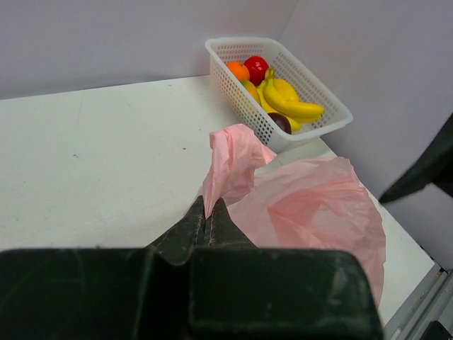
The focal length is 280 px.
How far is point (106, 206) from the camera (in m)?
0.461
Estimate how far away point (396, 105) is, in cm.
63.6
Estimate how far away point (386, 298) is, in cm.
52.8
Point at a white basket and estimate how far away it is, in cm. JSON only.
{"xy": [225, 49], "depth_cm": 71.8}
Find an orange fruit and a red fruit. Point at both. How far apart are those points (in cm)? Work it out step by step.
Orange fruit: pixel (239, 66), depth: about 70.1 cm
Red fruit: pixel (257, 65), depth: about 73.4 cm
Gap across the image: about 5.2 cm
Depth gap = 73.4 - 70.1 = 3.3 cm
Distance = sqrt(gap across the image^2 + depth gap^2) = sqrt(5.2^2 + 3.3^2) = 6.2 cm
